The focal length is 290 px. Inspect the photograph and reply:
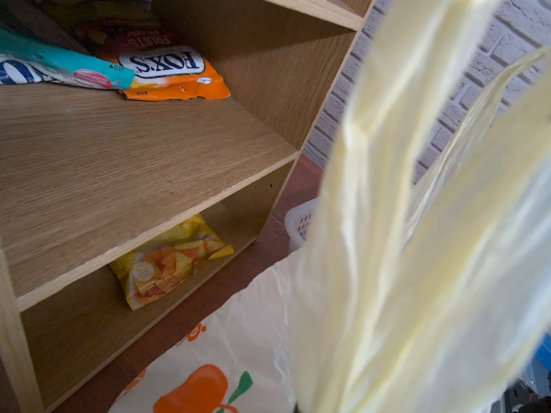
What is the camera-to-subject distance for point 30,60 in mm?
252

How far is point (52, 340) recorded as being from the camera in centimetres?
28.1

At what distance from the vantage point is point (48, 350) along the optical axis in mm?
275

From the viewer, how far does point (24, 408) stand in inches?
8.30

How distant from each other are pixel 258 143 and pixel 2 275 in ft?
0.843

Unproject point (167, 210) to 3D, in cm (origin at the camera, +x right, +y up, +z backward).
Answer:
(-7.7, -0.4, -23.1)

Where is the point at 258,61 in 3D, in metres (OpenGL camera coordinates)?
(-0.017, 0.163, -0.378)

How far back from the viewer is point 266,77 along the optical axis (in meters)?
0.379

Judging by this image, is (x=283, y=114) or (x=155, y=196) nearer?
(x=155, y=196)

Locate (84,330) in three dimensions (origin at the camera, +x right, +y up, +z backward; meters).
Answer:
(-0.177, -0.111, -0.295)

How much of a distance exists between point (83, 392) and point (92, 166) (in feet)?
0.630

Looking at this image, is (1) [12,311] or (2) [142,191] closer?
(1) [12,311]

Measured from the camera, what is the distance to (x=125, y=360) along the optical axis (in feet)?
0.996

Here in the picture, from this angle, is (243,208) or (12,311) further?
(243,208)

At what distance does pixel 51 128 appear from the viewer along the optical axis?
0.246 meters

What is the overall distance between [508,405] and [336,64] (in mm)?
566

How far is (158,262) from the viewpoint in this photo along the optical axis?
0.345m

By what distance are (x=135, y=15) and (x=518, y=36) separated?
2.048 ft

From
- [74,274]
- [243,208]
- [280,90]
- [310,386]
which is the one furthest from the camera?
[243,208]

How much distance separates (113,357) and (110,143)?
18.5cm

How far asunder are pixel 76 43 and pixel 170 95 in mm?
81

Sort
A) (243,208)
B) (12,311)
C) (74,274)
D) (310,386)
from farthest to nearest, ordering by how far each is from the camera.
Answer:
(243,208) > (74,274) > (12,311) > (310,386)

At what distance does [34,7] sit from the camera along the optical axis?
0.315 meters
